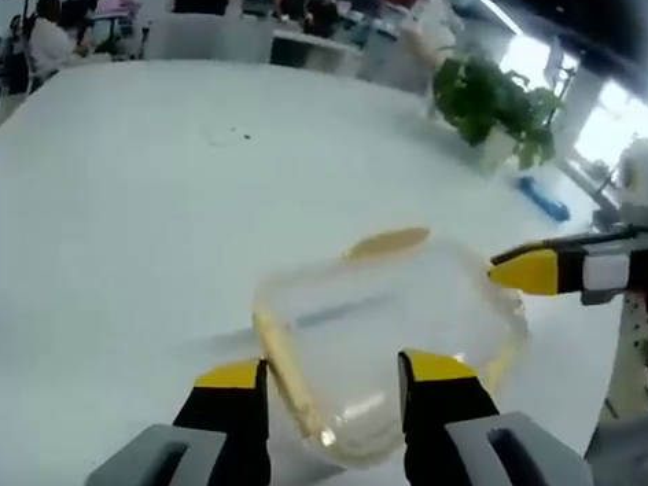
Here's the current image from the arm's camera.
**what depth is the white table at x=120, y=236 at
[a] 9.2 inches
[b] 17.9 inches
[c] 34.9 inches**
a

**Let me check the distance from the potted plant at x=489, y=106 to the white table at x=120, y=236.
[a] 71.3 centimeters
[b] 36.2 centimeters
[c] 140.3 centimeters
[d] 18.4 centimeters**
a

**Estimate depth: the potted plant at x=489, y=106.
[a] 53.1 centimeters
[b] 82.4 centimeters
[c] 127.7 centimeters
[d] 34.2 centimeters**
a

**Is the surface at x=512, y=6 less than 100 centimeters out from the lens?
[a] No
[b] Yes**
a

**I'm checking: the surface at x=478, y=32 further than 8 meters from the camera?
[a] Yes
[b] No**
b

